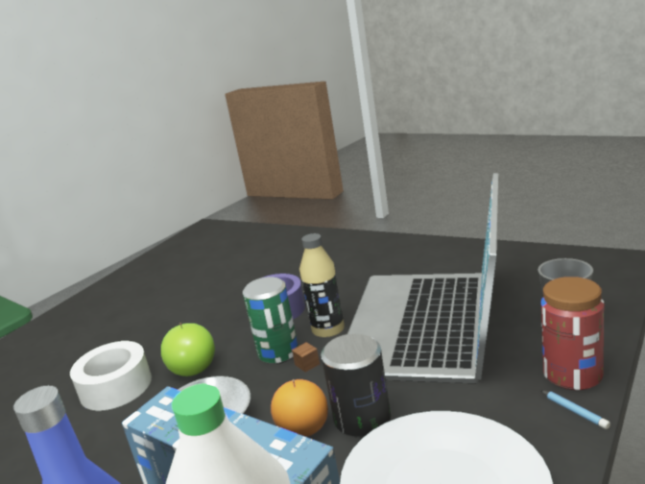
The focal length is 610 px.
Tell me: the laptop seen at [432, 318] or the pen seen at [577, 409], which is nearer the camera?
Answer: The pen, by the look of it.
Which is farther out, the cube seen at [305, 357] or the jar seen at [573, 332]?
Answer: The cube sits farther back.
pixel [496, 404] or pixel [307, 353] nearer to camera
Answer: Pixel [496, 404] is nearer the lens.
